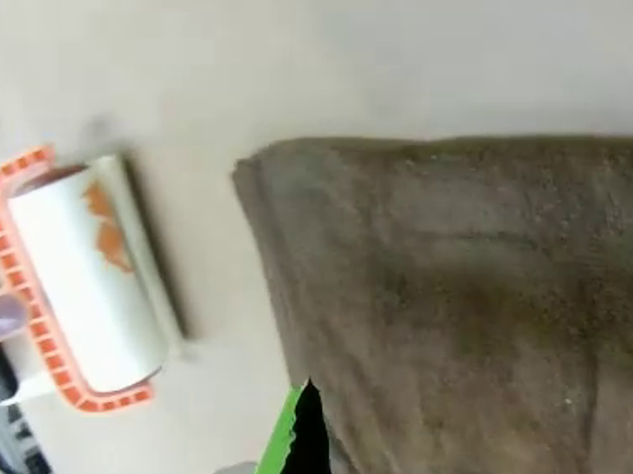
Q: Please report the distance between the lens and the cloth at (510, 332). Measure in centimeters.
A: About 17.6 centimeters.
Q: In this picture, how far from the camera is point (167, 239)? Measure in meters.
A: About 0.296 meters.
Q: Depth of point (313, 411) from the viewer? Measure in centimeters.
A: About 13.3 centimeters.
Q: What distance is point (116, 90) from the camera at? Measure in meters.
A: About 0.283 meters.
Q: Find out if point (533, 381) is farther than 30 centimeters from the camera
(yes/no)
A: No.
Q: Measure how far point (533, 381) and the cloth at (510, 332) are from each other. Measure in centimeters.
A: About 1.7 centimeters.
